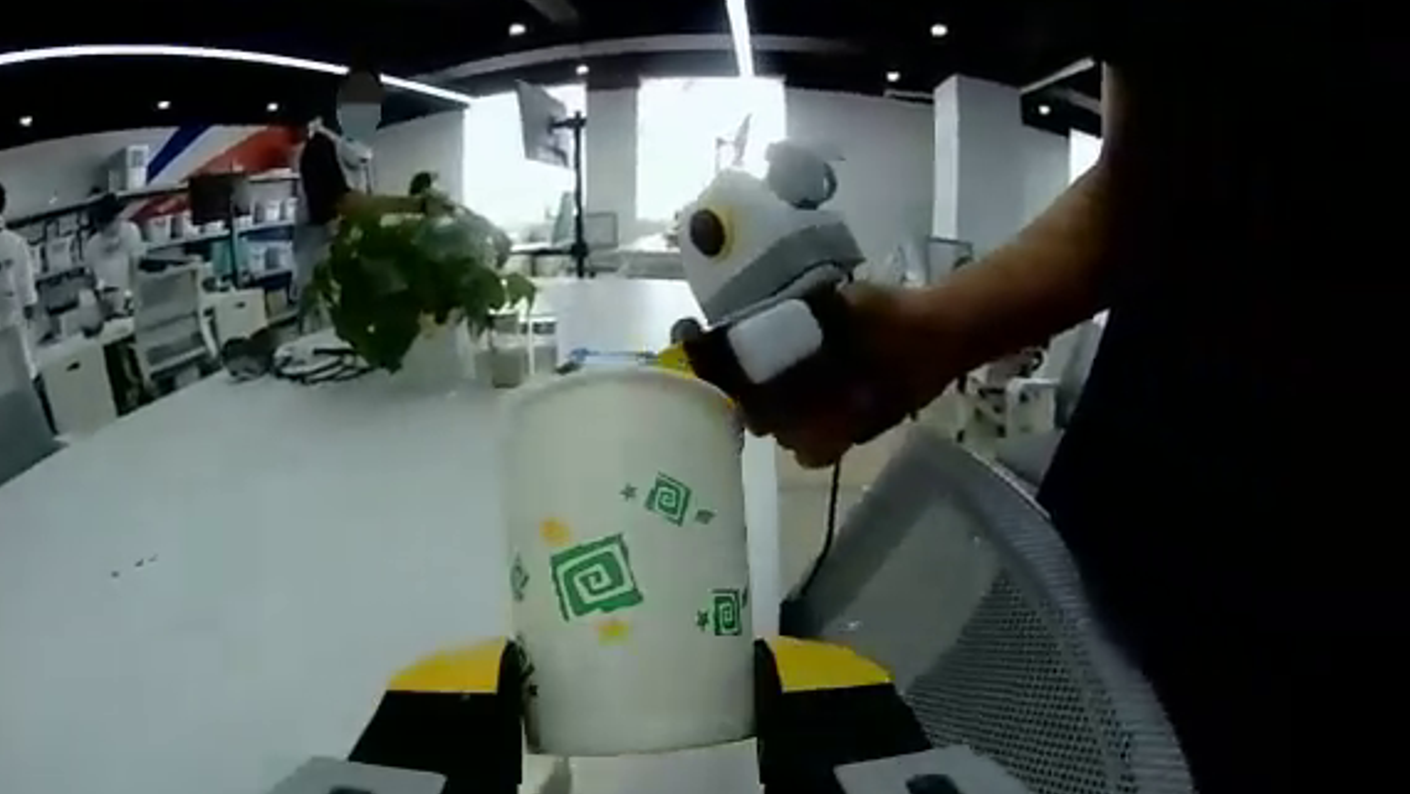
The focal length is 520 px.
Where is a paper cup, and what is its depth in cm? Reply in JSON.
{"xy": [627, 495], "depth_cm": 10.2}
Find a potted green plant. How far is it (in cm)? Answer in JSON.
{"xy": [401, 280], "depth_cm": 70.9}
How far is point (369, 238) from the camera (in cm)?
73.3
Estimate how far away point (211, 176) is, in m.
2.751
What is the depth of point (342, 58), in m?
3.657
